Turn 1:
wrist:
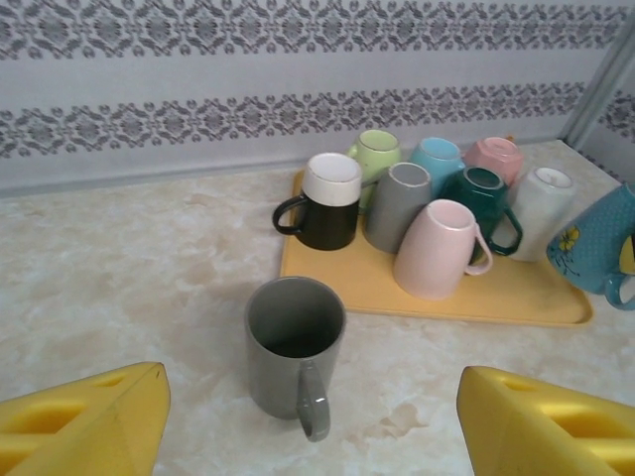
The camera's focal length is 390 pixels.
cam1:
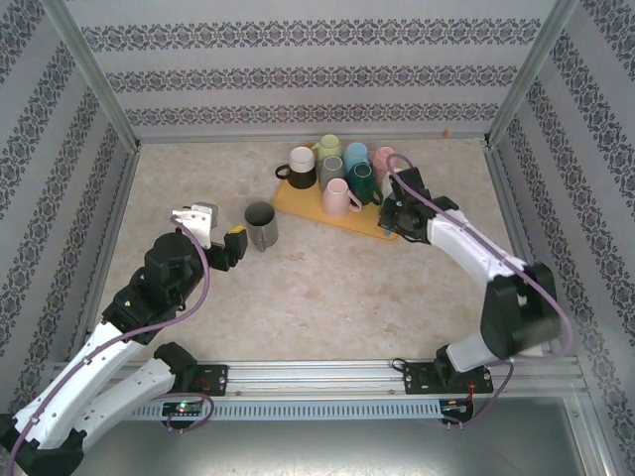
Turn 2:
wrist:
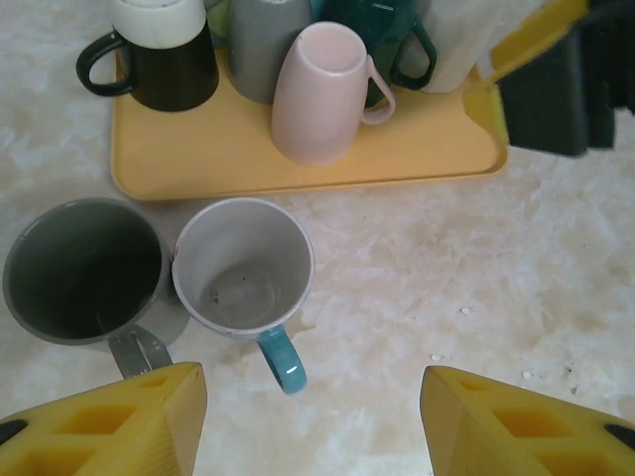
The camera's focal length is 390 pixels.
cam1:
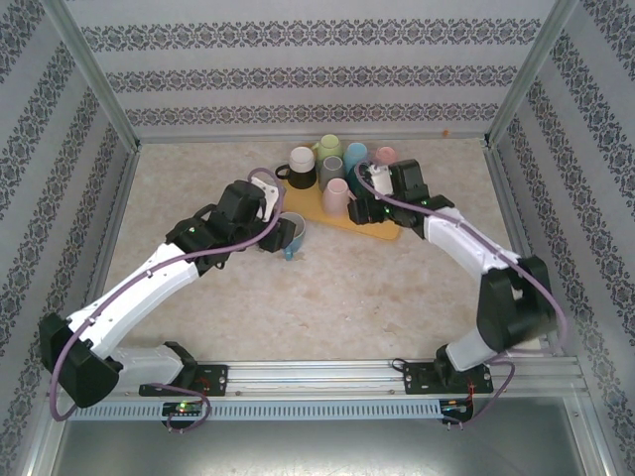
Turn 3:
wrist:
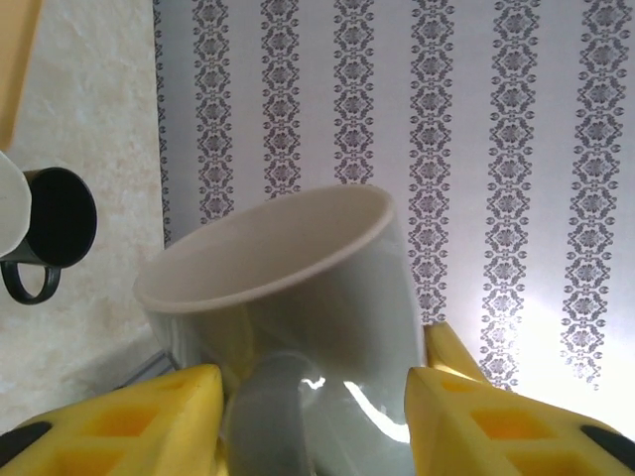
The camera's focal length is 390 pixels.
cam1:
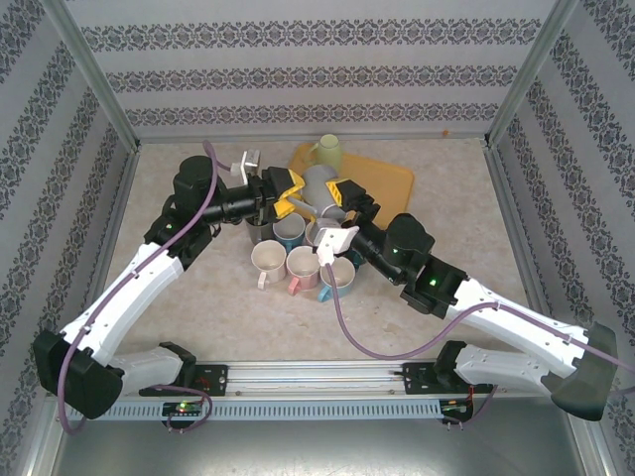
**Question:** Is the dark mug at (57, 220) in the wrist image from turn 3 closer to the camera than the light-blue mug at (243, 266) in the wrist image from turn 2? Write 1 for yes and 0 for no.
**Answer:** 0

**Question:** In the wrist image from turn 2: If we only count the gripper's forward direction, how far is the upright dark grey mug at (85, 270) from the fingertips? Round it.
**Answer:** 15 centimeters

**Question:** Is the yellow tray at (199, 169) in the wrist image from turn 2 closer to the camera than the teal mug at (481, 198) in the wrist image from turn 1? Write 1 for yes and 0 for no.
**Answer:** 1

